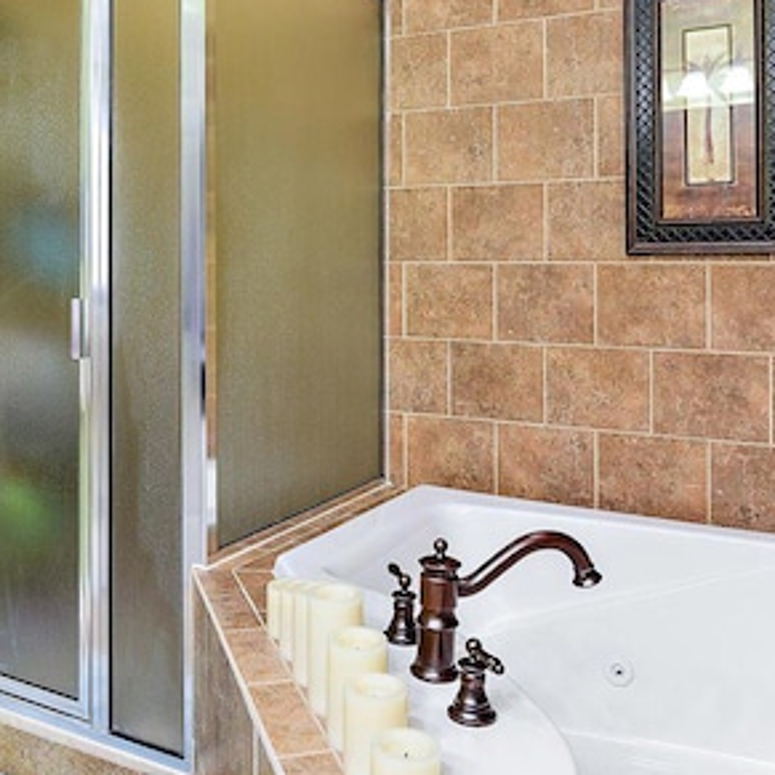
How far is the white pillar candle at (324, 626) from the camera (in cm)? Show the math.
Edge pixels: (328, 581), (324, 715)
Physical span: about 21.7 cm
Span in pixels = sqrt((328 - 324)^2 + (715 - 581)^2) = 134 px
Focal length: about 930 px
Distance from the camera = focal length * physical span / span in pixels = 930 * 21.7 / 134 = 150.6 cm
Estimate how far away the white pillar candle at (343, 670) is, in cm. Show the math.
Edge pixels: (352, 626), (340, 753)
Physical span: about 18.9 cm
Span in pixels = sqrt((352 - 340)^2 + (753 - 626)^2) = 128 px
Distance from the camera = focal length * physical span / span in pixels = 930 * 18.9 / 128 = 137.3 cm
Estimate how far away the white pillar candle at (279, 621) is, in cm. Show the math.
Edge pixels: (283, 578), (280, 659)
Physical span: about 14.0 cm
Span in pixels = sqrt((283 - 280)^2 + (659 - 578)^2) = 81 px
Distance from the camera = focal length * physical span / span in pixels = 930 * 14.0 / 81 = 160.7 cm
